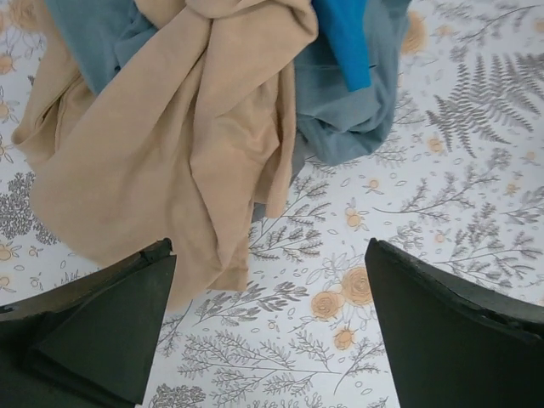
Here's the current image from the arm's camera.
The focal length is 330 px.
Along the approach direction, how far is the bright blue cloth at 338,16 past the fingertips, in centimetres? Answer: Roughly 12.9cm ahead of the tips.
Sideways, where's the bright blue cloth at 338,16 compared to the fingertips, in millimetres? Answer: Looks like 39mm right.
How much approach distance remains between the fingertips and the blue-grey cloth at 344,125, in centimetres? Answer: 12.5cm along the approach axis.
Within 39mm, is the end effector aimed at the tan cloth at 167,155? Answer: No.
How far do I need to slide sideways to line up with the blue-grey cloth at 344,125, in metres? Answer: It comes to 0.054m right.
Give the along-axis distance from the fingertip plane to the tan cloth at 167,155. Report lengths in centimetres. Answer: I'd say 9.1cm.
